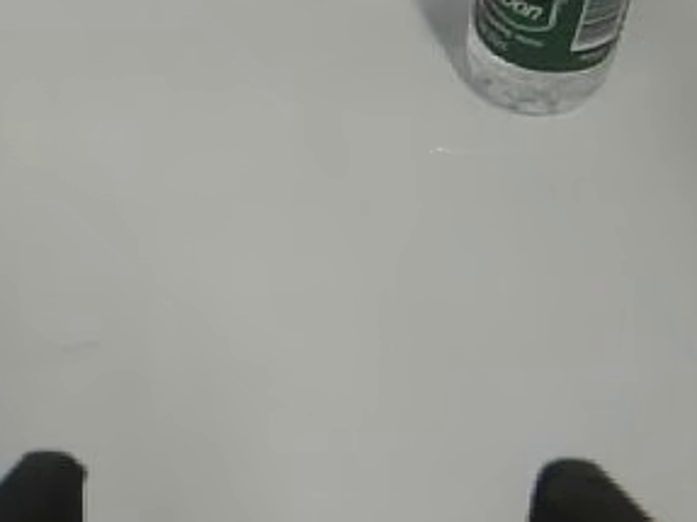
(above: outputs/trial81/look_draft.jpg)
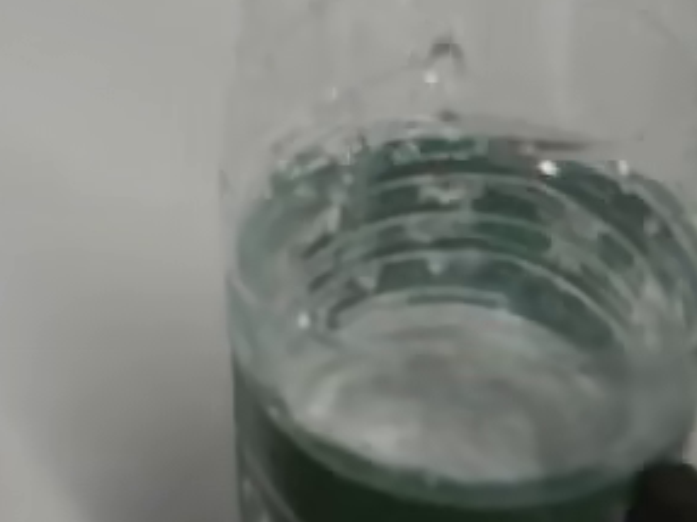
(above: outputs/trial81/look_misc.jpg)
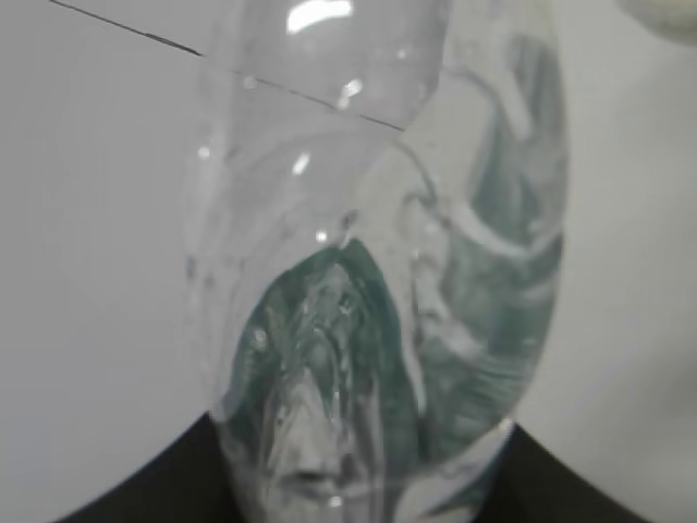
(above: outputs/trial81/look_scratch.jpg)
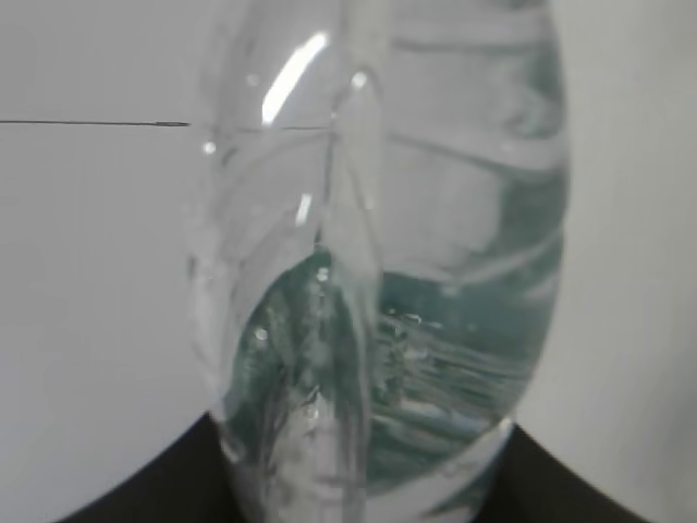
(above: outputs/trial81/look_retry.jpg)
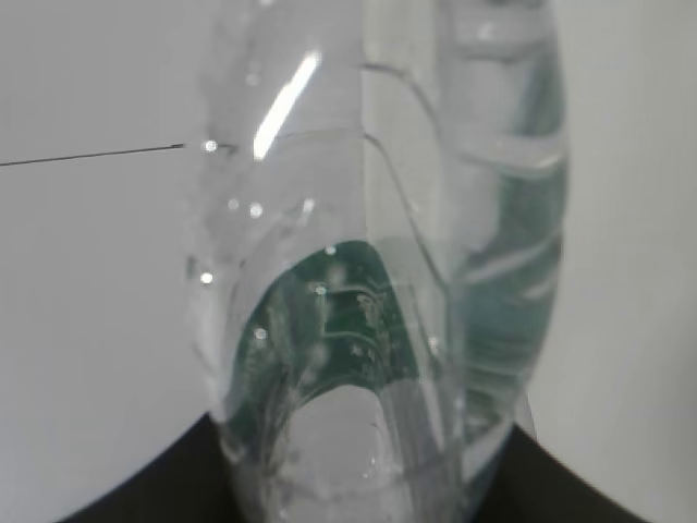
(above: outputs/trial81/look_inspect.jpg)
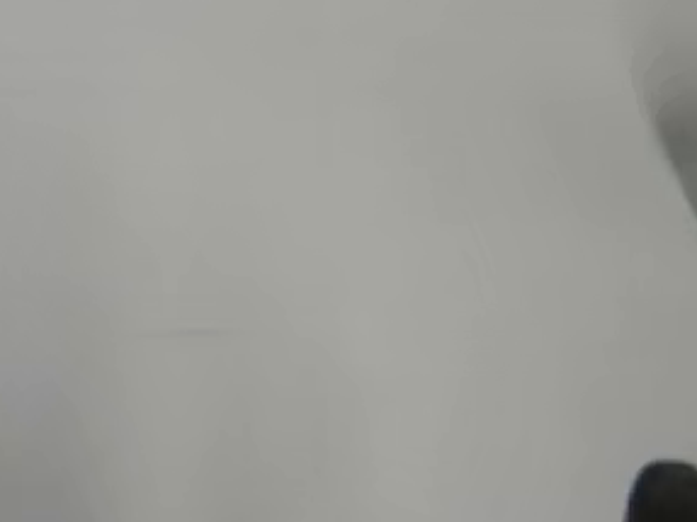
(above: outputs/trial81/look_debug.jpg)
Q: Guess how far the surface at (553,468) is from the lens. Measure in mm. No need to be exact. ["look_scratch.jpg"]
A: Roughly 78 mm.
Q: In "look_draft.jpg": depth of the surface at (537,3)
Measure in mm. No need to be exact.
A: Roughly 430 mm.
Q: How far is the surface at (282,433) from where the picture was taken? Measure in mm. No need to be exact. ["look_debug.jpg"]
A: Roughly 397 mm.
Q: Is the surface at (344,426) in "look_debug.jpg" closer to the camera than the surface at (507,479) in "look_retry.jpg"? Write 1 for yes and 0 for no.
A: 0
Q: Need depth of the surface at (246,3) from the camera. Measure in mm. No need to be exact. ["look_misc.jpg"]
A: Roughly 368 mm.
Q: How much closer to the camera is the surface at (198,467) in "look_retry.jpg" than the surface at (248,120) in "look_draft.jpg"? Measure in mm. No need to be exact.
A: 403 mm.
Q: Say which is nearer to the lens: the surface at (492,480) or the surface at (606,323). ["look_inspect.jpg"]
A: The surface at (492,480).
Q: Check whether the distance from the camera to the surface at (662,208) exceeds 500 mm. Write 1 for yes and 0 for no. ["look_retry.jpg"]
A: 0
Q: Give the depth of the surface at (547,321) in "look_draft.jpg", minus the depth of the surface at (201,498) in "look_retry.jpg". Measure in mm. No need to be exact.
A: 356 mm.
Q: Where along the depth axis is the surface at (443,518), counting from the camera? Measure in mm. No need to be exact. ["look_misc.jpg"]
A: Roughly 124 mm.
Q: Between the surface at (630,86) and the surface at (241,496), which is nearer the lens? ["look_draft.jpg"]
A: The surface at (241,496).
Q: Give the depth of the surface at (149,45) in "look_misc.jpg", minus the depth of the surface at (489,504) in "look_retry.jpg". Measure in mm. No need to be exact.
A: 270 mm.
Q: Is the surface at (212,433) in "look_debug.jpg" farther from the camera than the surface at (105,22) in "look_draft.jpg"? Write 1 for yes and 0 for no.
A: 0
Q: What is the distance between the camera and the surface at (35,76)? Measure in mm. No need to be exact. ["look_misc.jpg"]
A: Roughly 325 mm.
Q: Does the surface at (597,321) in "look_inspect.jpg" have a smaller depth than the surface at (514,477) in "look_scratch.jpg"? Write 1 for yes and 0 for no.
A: 0
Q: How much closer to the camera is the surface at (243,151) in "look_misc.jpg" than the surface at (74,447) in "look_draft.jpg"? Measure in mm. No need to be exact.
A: 81 mm.
